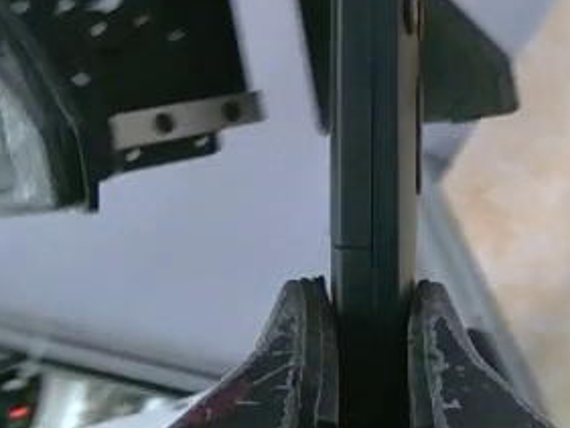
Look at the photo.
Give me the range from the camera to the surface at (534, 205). 55.5 cm
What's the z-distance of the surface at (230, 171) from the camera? 73.3 cm
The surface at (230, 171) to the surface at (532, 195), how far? 26.9 cm
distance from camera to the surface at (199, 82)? 24.5 cm
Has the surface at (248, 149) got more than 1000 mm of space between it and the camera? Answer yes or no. no
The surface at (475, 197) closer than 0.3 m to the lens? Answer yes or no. no
